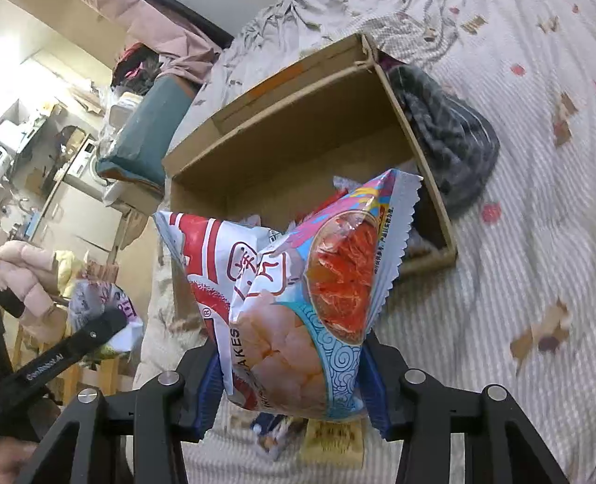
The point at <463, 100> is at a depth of 0.278 m.
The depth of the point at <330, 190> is 0.334 m.
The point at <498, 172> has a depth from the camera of 0.230 m.
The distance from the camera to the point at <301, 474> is 0.212 m.
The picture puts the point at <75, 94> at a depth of 2.091 m.
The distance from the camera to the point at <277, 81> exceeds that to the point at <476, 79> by 0.131 m.
